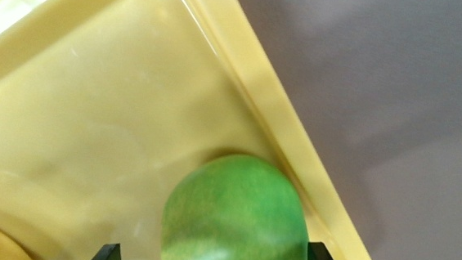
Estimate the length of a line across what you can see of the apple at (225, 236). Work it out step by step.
Real size: about 7.4 cm
Edges: (161, 257), (302, 213)
Size in the image = sqrt((302 - 161)^2 + (257 - 213)^2) = 148 px
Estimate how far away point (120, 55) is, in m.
0.164
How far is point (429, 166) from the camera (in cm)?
19.9
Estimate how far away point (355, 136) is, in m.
0.189
